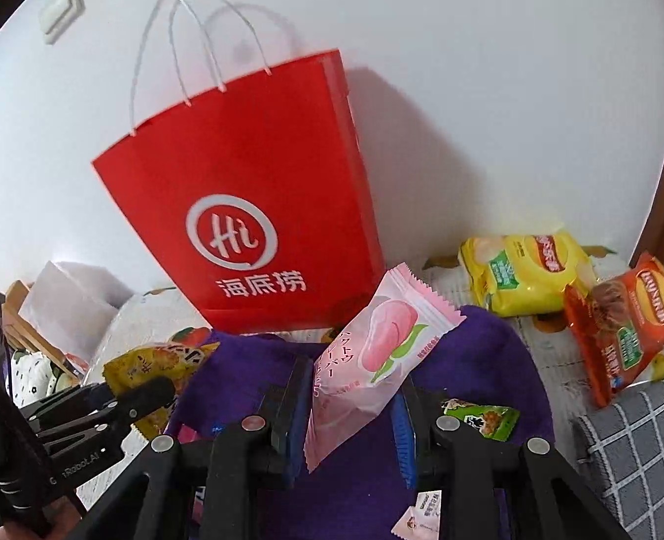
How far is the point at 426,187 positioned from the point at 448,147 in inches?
2.25

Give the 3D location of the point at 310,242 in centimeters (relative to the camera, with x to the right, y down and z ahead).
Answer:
(-1.8, -2.3, 25.4)

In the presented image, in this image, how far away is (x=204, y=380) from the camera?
11.83 inches

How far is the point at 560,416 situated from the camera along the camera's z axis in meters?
0.196

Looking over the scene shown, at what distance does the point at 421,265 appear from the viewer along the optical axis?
1.290 ft

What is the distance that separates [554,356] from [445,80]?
0.997 ft

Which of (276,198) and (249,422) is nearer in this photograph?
(249,422)

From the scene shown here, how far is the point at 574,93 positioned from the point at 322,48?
27.9 centimetres

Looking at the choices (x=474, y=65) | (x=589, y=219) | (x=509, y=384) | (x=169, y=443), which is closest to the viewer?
(x=169, y=443)

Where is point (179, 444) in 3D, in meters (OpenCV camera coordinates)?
(-0.043, 0.047, 0.066)

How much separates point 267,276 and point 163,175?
5.35 inches

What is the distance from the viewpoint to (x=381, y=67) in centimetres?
24.7

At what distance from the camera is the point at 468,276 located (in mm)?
327

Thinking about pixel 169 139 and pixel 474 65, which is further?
pixel 474 65

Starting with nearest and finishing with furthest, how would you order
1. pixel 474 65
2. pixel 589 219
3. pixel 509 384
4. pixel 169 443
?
pixel 169 443 < pixel 509 384 < pixel 474 65 < pixel 589 219

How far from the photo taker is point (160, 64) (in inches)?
9.49

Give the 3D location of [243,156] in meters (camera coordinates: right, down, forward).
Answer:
(-0.064, -0.081, 0.200)

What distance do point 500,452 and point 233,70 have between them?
0.354 m

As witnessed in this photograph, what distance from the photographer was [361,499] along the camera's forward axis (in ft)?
0.639

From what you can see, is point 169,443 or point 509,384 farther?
point 509,384

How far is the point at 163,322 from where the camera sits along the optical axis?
433 mm

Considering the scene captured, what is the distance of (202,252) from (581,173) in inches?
17.93

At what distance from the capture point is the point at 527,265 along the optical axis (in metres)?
0.282
